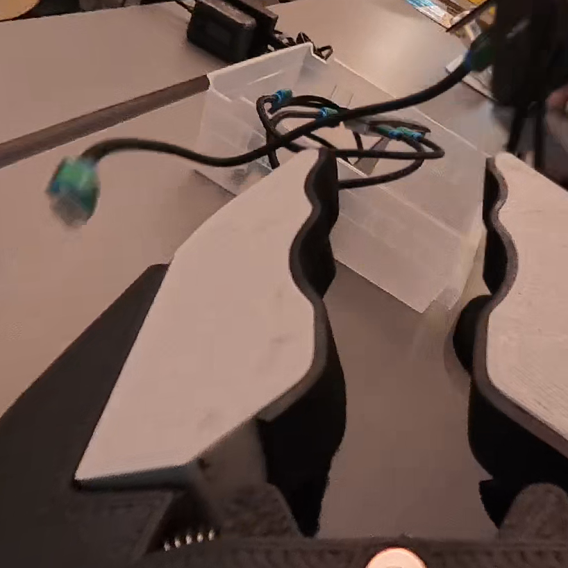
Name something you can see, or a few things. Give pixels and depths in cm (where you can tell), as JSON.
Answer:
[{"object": "black adapter", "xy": [226, 23], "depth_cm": 72.6}, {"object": "loose green plug", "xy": [73, 184]}, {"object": "clear plastic bin", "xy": [397, 234]}]

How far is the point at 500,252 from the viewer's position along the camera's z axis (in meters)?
0.091

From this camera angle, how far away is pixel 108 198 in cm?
50.2

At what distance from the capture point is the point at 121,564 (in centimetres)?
6.5

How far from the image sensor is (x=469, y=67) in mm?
222

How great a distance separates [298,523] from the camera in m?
0.363
